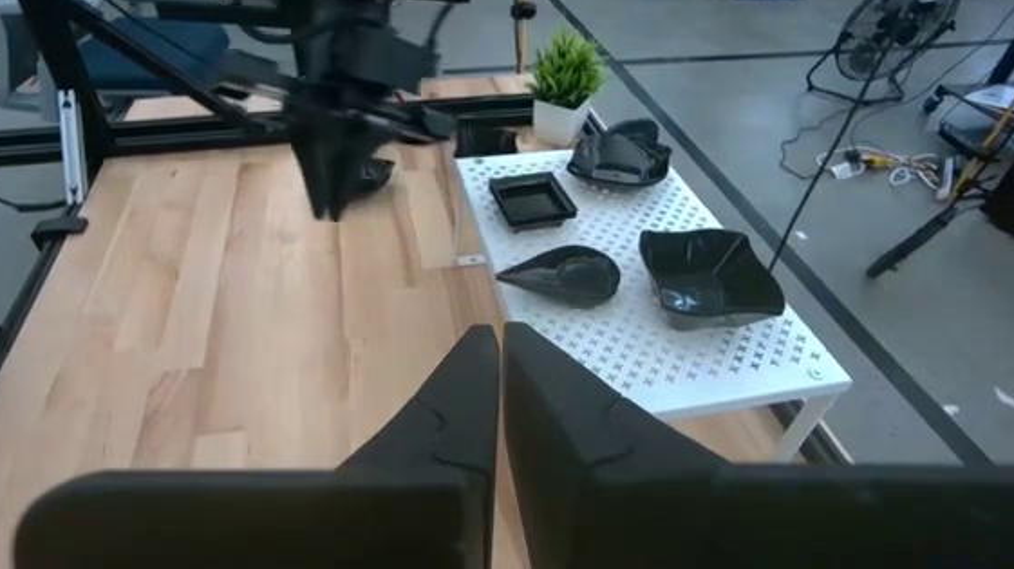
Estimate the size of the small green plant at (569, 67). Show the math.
True size ≈ 10.3 cm
Edge pixels: (539, 98), (592, 45)
Size in pixels = √((592 - 539)² + (98 - 45)²) = 75 px
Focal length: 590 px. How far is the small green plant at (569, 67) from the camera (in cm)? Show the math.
Distance = focal length · true size / size in pixels = 590 · 10.3 / 75 = 81.0 cm
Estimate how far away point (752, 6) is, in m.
3.890
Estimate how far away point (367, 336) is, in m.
0.600
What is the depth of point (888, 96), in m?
2.954
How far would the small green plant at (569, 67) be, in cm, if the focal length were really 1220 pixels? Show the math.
Distance = focal length · true size / size in pixels = 1220 · 10.3 / 75 = 167.5 cm
